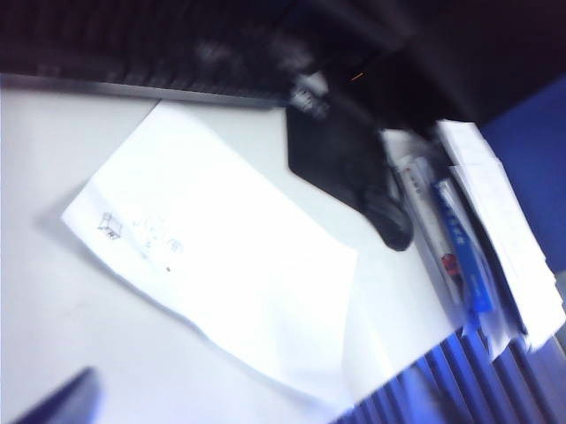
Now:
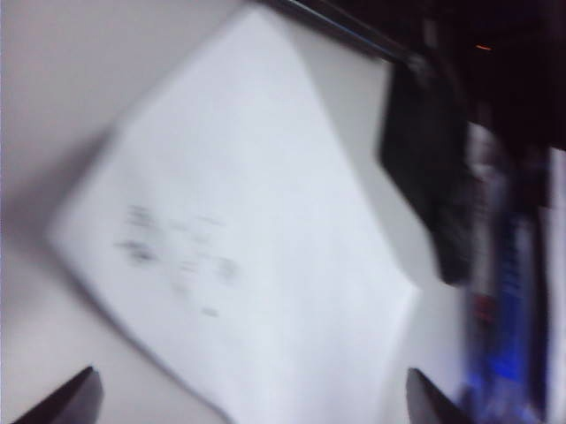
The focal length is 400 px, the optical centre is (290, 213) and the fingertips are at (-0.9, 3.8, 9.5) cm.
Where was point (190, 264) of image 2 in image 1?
[147, 242]
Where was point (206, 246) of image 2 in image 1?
[157, 232]
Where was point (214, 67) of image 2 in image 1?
[144, 138]
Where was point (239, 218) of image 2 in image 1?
[178, 216]
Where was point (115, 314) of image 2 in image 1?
[101, 261]
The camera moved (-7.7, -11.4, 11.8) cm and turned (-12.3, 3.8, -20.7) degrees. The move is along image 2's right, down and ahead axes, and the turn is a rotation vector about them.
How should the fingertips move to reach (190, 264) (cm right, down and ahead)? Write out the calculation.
Same point in image 1: (147, 242)
Lens distortion: small
Without the rotation = (147, 242) rotated by (12.3, -3.8, 20.7) degrees = (128, 97)
Shift in y = 97 - 264 = -167 px
Pixels from centre = 97 - 213 = -116 px
Depth = (focal length * move down - pixels from centre * move ahead) / shift = (400 * (-11.4) - (-116) * 11.8) / (-167) = (-4560 - (-1368.8)) / (-167) = -3191.2 / (-167) = 19.1 cm
Right of the camera = (x - centre x) * depth / focal length = (190 - 290) * 19.1 / 400 = -4.8 cm
Down from the camera = (y - centre y) * depth / focal length = (264 - 213) * 19.1 / 400 = 2.4 cm
From the fingertips = (right, down, depth) - fingertips = (-4.8, 2.4, 19.1) - (-0.9, 3.8, 9.5) = (-3.9, -1.4, 9.6) cm
Is that point where the fingertips would close? no
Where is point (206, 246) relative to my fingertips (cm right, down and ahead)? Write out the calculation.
Same point in image 1: (157, 232)
Lens distortion: small
Without the rotation = (157, 232) rotated by (12.3, -3.8, 20.7) degrees = (141, 91)
Shift in y = 91 - 246 = -155 px
Pixels from centre = 91 - 213 = -122 px
Depth = (focal length * move down - pixels from centre * move ahead) / shift = (400 * (-11.4) - (-122) * 11.8) / (-155) = (-4560 - (-1439.6)) / (-155) = -3120.4 / (-155) = 20.1 cm
Right of the camera = (x - centre x) * depth / focal length = (206 - 290) * 20.1 / 400 = -4.2 cm
Down from the camera = (y - centre y) * depth / focal length = (246 - 213) * 20.1 / 400 = 1.7 cm
From the fingertips = (right, down, depth) - fingertips = (-4.2, 1.7, 20.1) - (-0.9, 3.8, 9.5) = (-3.3, -2.1, 10.6) cm
Is that point where the fingertips would close? no
